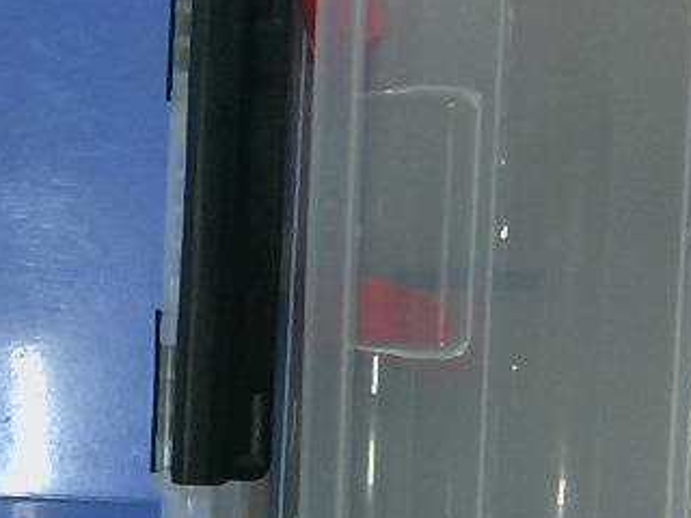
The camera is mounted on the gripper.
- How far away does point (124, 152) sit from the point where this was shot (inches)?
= 19.0
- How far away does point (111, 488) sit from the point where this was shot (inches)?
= 18.9
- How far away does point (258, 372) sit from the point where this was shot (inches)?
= 12.6
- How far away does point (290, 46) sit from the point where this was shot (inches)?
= 12.9
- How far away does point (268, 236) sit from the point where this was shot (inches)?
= 12.7
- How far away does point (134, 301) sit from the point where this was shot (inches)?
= 19.0
